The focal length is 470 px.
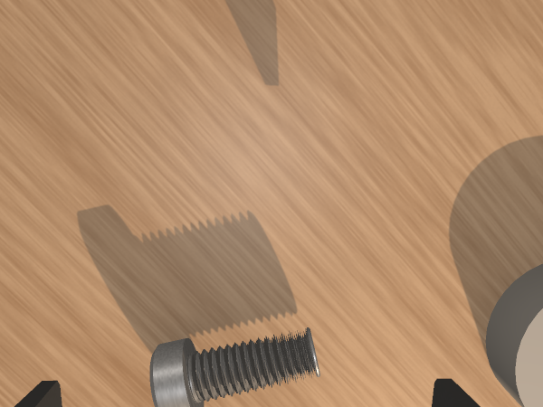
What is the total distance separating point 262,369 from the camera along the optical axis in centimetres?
14.2

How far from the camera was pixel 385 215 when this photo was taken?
15.4 centimetres

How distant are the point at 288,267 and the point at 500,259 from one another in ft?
0.233

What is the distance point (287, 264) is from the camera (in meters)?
0.156

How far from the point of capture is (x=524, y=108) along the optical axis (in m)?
0.149

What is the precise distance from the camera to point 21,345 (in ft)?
0.519

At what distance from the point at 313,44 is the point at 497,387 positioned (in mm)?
133

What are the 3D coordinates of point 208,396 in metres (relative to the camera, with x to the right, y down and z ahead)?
(-0.020, 0.060, 0.145)

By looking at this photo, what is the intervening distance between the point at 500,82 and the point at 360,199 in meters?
0.056

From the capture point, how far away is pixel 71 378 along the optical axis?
0.161 m

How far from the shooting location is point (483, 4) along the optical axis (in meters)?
0.144

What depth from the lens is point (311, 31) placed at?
0.144 m

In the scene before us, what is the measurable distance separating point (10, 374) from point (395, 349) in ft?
0.435

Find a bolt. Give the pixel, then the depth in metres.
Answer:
[223, 372], 0.143 metres

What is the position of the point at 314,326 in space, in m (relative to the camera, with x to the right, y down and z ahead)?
(0.015, 0.042, 0.160)
